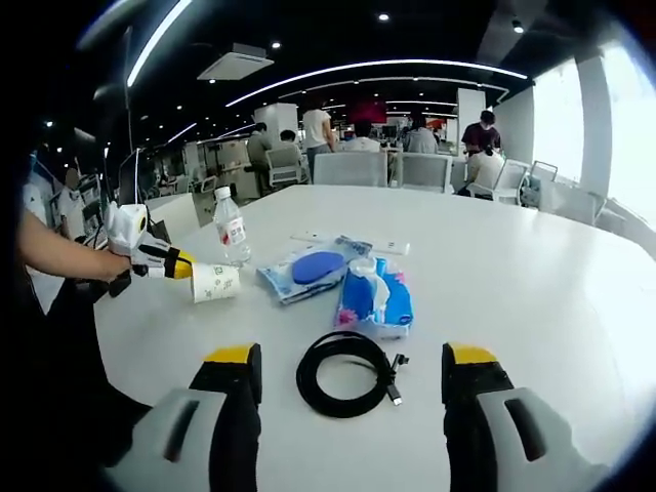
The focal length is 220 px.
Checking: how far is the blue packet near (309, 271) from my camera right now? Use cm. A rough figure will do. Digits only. 41
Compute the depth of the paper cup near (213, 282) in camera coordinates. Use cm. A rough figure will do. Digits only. 31
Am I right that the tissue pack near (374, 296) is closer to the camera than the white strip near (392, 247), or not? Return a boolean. True
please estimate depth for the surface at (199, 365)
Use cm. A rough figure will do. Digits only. 23
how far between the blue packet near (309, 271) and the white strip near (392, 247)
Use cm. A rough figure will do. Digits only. 20
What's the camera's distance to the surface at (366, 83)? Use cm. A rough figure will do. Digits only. 428
